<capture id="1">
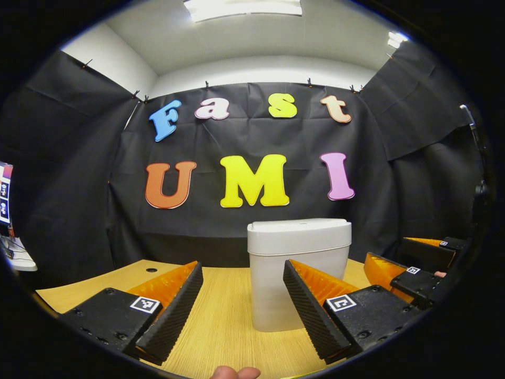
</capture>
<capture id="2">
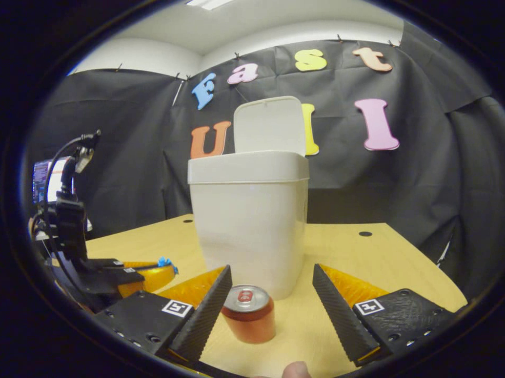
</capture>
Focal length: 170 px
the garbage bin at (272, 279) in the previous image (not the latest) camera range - 0.231 meters
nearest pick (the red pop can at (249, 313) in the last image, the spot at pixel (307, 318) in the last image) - the red pop can at (249, 313) in the last image
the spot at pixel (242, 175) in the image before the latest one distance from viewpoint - 0.811 meters
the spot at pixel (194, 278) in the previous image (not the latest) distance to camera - 0.111 meters
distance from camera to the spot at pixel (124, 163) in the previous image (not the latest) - 0.742 meters
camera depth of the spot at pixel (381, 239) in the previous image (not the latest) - 0.671 meters
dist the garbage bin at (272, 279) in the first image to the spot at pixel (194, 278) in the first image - 0.166 meters
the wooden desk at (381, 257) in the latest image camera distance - 0.316 meters
